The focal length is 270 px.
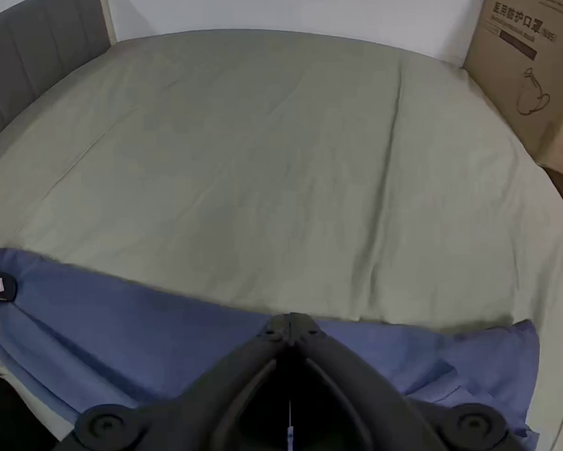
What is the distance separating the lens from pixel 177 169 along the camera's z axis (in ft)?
1.150

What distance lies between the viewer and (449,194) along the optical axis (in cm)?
33.4

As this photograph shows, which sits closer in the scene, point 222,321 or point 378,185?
point 222,321

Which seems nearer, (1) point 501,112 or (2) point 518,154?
(2) point 518,154

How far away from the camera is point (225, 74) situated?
1.786 ft

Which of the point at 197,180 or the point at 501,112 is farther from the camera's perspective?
the point at 501,112

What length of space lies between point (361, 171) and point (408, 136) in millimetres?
150

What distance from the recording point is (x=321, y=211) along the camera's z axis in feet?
1.014

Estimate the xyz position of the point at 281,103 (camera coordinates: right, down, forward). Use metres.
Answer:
(-0.001, -0.225, 0.458)

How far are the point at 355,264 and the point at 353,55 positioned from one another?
680 mm

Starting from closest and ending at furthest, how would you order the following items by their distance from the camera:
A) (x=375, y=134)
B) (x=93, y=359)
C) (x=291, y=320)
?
(x=291, y=320)
(x=93, y=359)
(x=375, y=134)

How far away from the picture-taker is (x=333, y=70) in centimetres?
57.0

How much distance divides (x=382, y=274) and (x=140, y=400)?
0.263 meters

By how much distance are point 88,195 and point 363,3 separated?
1008mm

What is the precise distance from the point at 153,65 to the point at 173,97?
269 mm

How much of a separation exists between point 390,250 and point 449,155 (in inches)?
9.88

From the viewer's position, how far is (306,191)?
1.075 feet

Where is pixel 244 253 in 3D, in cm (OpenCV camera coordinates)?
(-3.9, 2.9, 27.5)

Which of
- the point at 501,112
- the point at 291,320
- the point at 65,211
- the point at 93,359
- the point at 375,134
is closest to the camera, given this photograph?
the point at 291,320

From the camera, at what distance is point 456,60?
0.763 m

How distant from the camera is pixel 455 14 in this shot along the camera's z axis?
618 mm

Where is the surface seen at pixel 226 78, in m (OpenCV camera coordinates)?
(-0.125, -0.328, 0.529)

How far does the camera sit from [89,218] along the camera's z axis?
11.74 inches
